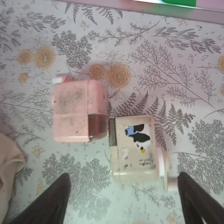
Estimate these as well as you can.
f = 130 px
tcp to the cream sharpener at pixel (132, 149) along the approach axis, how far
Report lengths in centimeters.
Around 5.9 cm
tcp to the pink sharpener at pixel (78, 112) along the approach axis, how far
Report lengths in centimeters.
Around 8.2 cm
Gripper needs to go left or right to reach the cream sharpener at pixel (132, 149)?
Right
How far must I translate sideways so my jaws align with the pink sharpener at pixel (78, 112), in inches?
Left: 2.4 in
